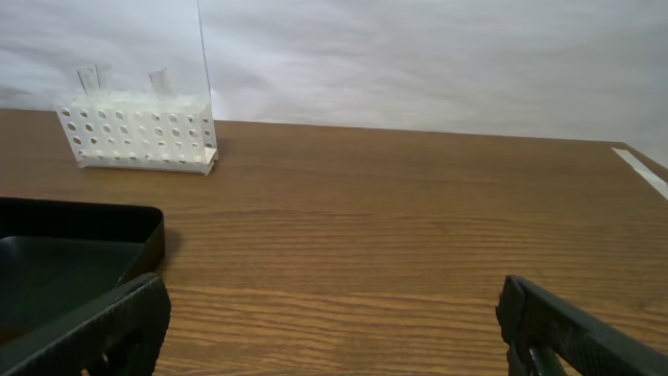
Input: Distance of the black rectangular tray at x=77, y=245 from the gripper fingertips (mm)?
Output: About 348 millimeters
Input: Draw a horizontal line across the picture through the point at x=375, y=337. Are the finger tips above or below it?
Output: Above
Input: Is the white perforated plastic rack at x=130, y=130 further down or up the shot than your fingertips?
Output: Up
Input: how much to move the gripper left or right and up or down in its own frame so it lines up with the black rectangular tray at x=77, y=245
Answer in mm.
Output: 257 millimeters to the left and 134 millimeters down
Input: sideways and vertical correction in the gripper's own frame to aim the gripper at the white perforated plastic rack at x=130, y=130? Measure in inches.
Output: 10.4 inches to the left and 2.5 inches down
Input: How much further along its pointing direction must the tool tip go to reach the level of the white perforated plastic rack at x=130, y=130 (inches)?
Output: About 13.4 inches
